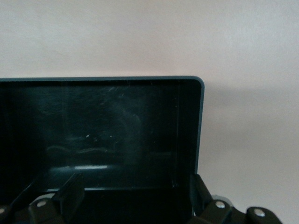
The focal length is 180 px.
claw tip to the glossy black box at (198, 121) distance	104 millimeters
